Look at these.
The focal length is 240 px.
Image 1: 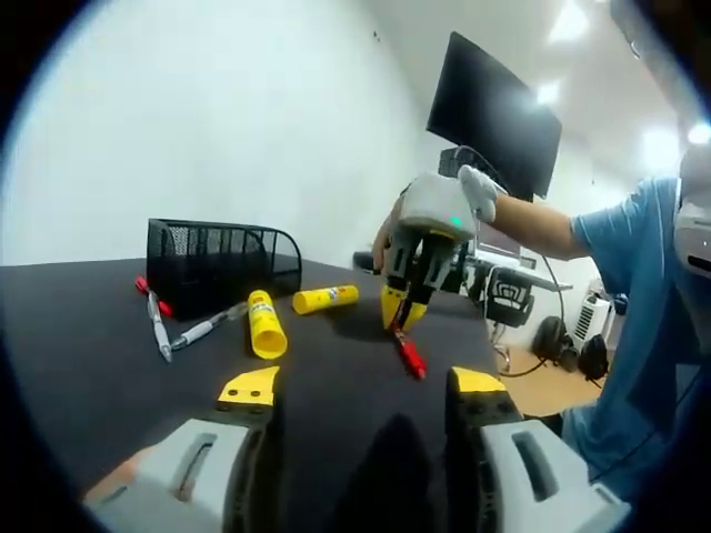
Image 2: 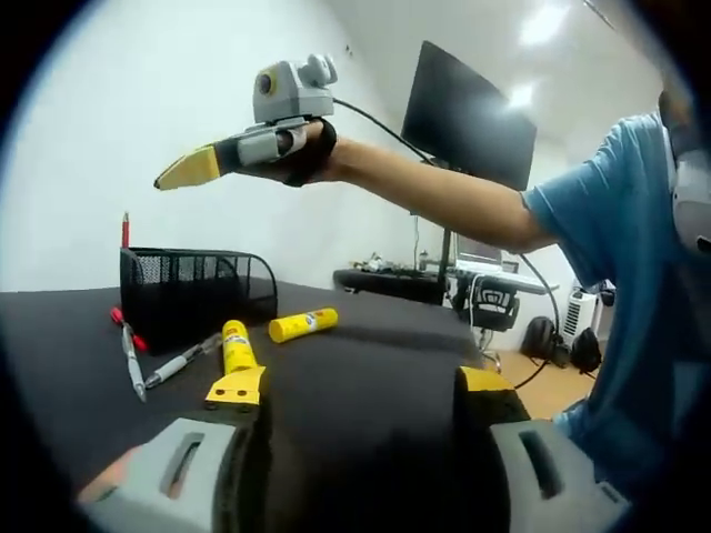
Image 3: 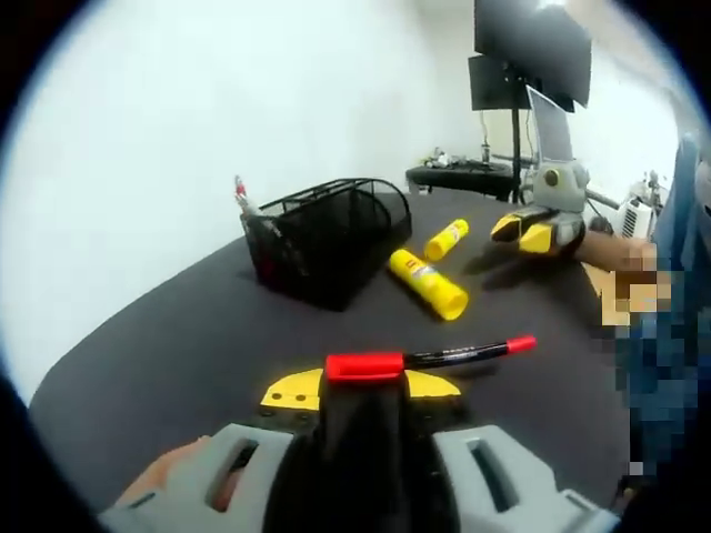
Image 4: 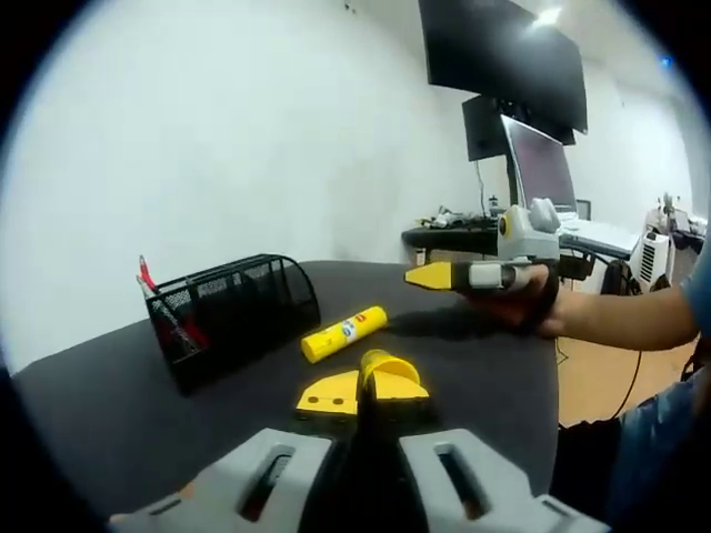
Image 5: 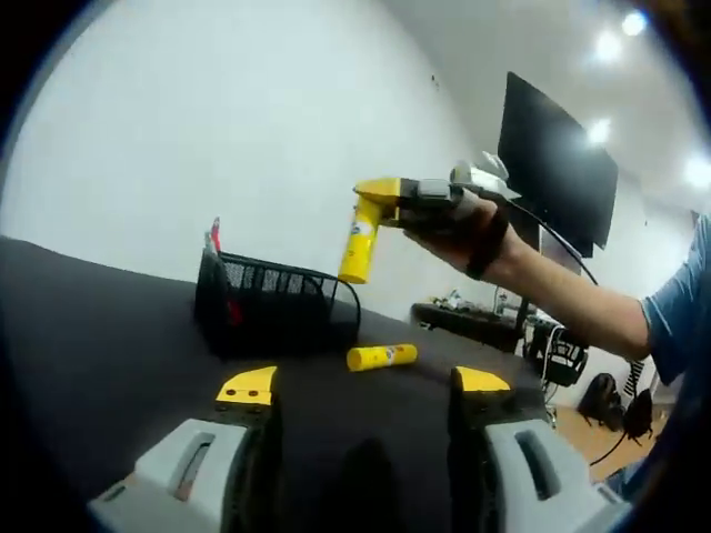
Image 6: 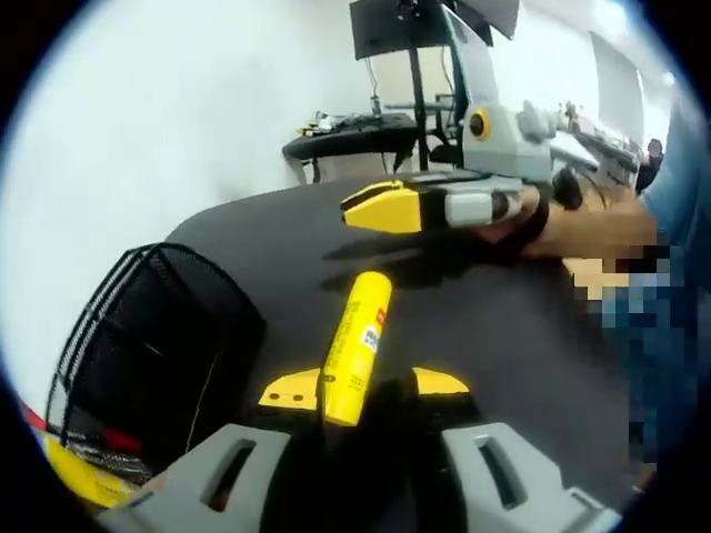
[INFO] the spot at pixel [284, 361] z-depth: 16.2cm.
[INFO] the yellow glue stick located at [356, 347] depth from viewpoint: 11.9cm.
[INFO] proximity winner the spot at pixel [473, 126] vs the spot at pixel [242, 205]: The spot at pixel [473, 126].
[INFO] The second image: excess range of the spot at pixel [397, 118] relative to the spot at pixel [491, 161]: 147.8cm.
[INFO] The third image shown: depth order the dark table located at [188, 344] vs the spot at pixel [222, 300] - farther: The spot at pixel [222, 300].
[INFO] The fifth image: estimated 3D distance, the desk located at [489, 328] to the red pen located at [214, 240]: 122.9cm.
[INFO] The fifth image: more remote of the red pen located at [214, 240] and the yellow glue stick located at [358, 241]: The red pen.
